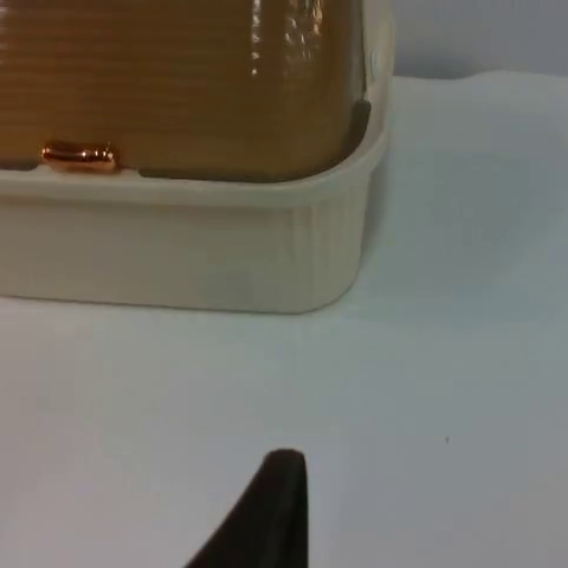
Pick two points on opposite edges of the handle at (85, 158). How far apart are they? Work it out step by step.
Real span ≈ 4.3 cm
Opposite edges: (41, 154), (119, 162)
Apparent span = √((119 - 41)² + (162 - 154)²) = 78 px
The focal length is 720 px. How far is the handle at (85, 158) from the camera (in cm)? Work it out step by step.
Distance from the camera = focal length × real span / apparent span = 720 × 4.3 / 78 = 39.7 cm
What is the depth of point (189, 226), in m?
0.444
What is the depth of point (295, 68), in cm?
40.6
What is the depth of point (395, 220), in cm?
58.9
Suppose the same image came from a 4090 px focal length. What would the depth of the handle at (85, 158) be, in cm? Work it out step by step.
Distance from the camera = focal length × real span / apparent span = 4090 × 4.3 / 78 = 225.5 cm
